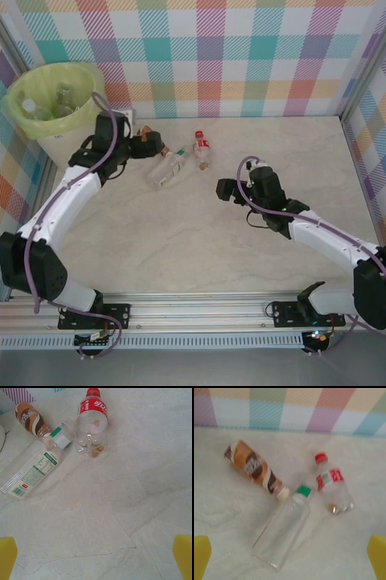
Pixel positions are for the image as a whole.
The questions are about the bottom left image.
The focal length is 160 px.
the brown-label bottle at [32, 420] forward offset from fingertips along the gripper's axis (millimeters):
343
the brown-label bottle at [32, 420] L-R distance from jaws (millimeters):
left by 148
Gripper-view vertical move to the brown-label bottle at [32, 420]:
up
